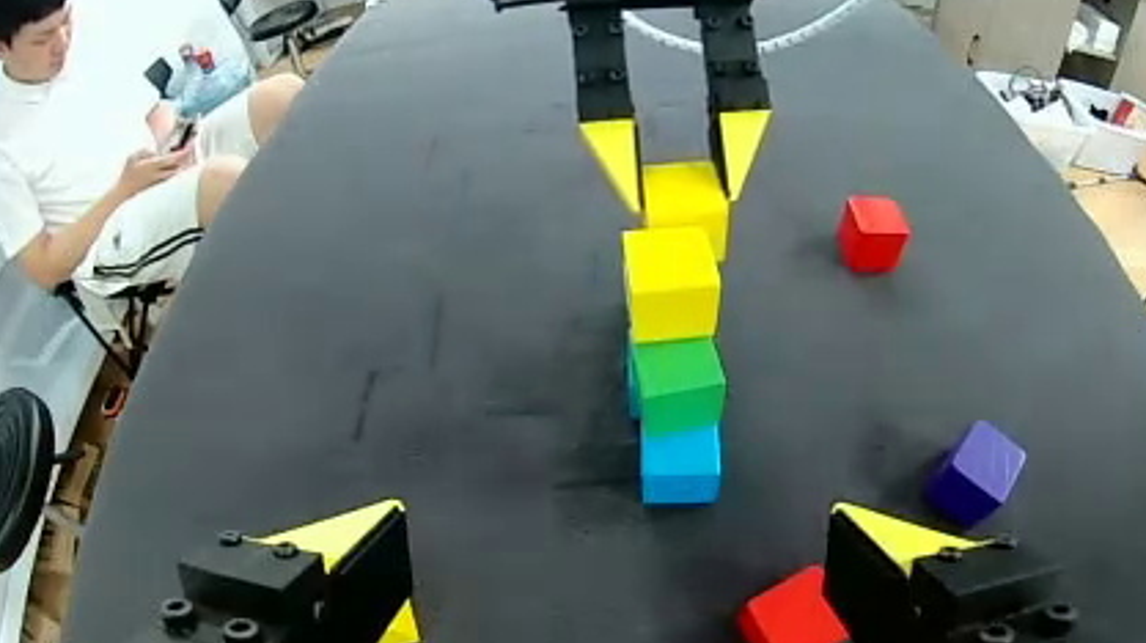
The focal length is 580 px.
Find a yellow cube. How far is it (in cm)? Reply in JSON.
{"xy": [671, 276], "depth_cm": 19.4}
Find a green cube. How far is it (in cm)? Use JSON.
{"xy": [677, 377], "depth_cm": 20.1}
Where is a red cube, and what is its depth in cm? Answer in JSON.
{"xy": [872, 232], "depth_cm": 28.8}
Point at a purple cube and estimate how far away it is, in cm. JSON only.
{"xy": [968, 487], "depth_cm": 19.7}
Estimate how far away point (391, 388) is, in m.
0.274
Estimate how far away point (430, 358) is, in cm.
28.5
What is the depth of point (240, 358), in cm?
28.9
